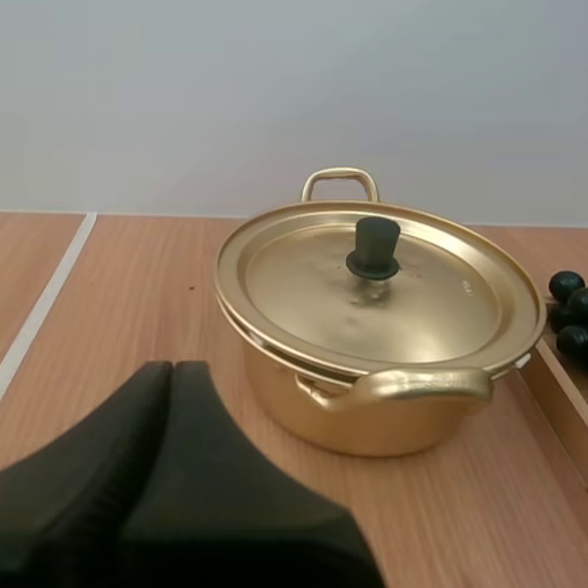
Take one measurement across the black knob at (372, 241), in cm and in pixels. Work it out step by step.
Physical span ≈ 3.3 cm
Opposite edges: (371, 278), (374, 216)
Apparent span = sqrt((374 - 371)^2 + (278 - 216)^2) = 62 px
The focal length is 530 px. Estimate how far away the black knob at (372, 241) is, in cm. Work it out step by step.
Distance = focal length * physical span / apparent span = 530 * 3.3 / 62 = 28.2 cm
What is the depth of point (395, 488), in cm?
25.4
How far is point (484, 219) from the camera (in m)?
0.490
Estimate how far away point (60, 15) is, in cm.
40.9
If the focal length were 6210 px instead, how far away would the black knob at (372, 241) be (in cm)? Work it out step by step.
Distance = focal length * physical span / apparent span = 6210 * 3.3 / 62 = 330.5 cm
